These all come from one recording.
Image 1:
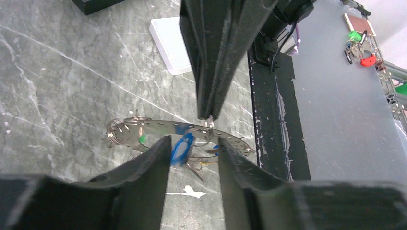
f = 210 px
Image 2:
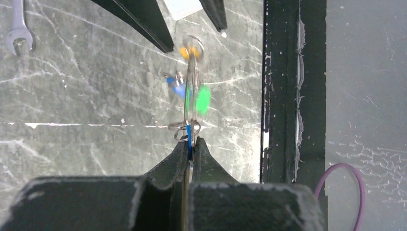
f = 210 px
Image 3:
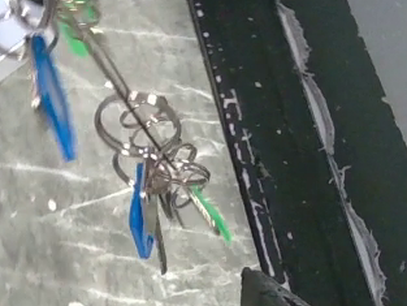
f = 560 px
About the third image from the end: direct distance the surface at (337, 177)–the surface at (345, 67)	34.8cm
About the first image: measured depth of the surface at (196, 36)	11.4cm
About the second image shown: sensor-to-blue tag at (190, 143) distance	12.4cm
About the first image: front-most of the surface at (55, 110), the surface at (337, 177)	The surface at (55, 110)
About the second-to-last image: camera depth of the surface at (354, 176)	38.6cm
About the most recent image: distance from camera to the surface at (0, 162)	41.0cm
